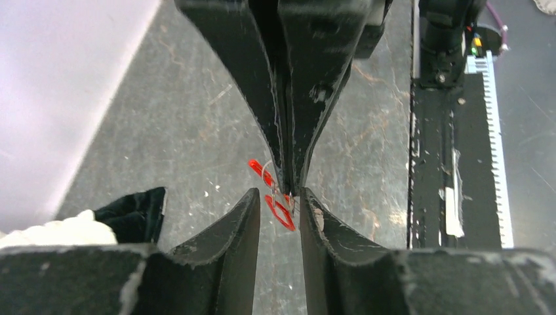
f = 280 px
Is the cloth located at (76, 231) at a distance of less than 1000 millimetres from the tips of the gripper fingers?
Yes
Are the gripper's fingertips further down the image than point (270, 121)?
Yes
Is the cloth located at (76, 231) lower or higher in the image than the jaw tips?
Lower
